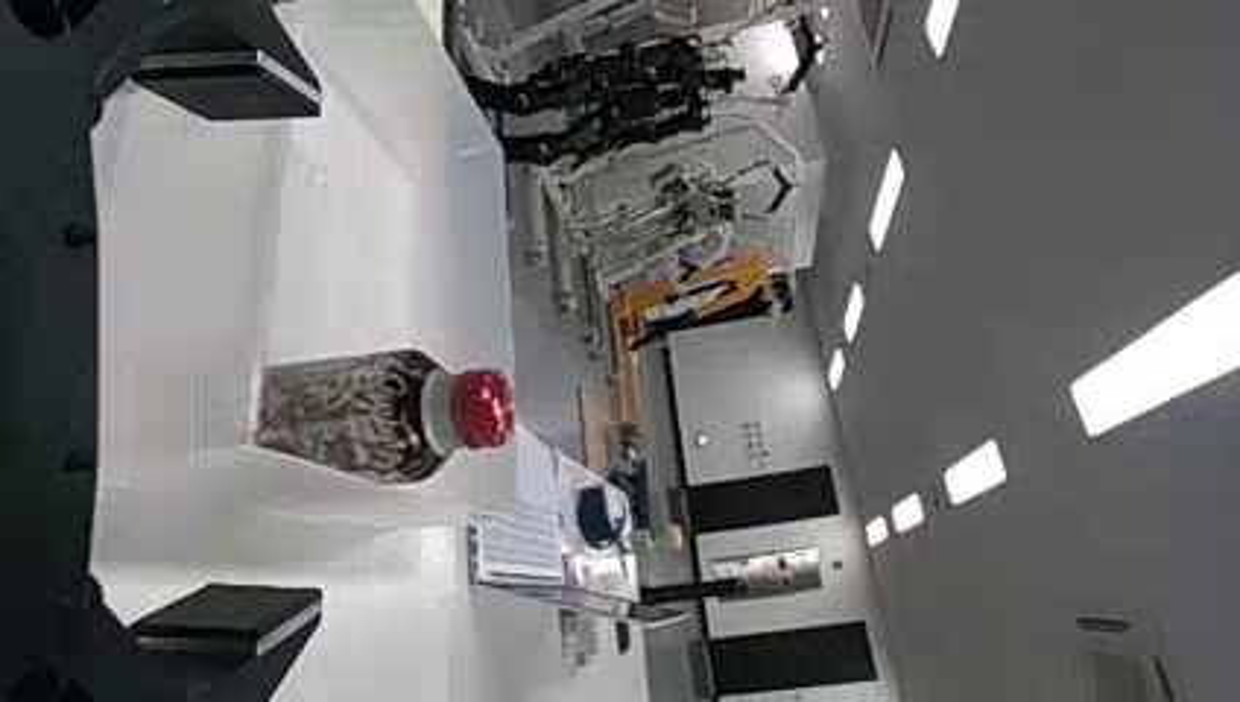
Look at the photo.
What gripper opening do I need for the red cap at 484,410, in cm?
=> Around 2.9 cm across.
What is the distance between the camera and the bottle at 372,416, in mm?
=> The camera is 283 mm from the bottle at 372,416.
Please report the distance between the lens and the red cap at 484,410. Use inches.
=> That's 11.5 in.
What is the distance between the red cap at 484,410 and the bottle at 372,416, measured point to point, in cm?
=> About 4.9 cm.
